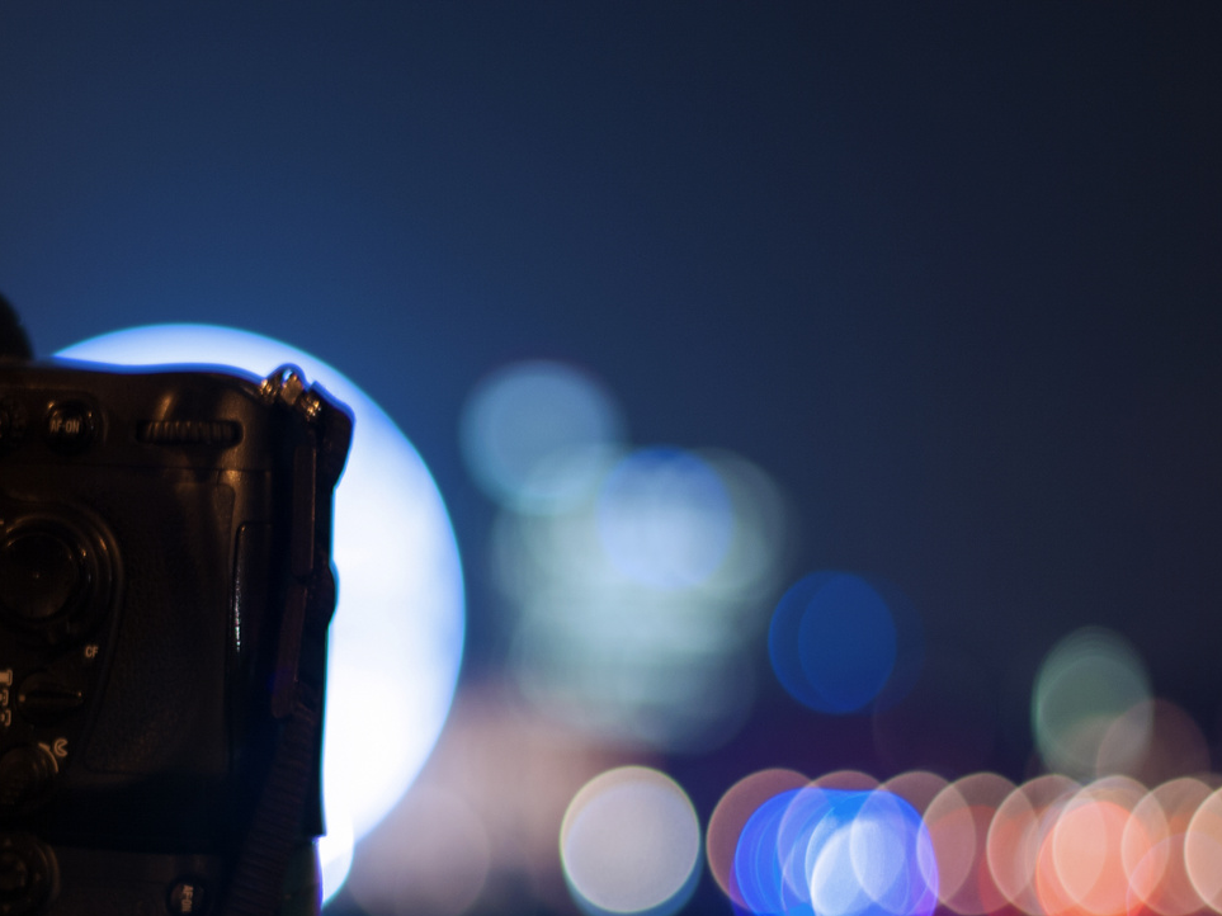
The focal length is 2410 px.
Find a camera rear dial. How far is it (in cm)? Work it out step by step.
Position in the image: (47, 576)
Edges: (12, 527), (84, 627)
Apparent size = √((84 - 12)² + (627 - 527)²) = 123 px
Physical size ≈ 2.5 cm
Depth = focal length · physical size / apparent size = 2410 · 2.5 / 123 = 49.0 cm
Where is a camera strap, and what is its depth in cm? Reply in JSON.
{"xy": [277, 803], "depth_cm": 48.1}
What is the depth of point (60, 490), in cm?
48.7
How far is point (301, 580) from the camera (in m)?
0.487
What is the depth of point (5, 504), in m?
0.484
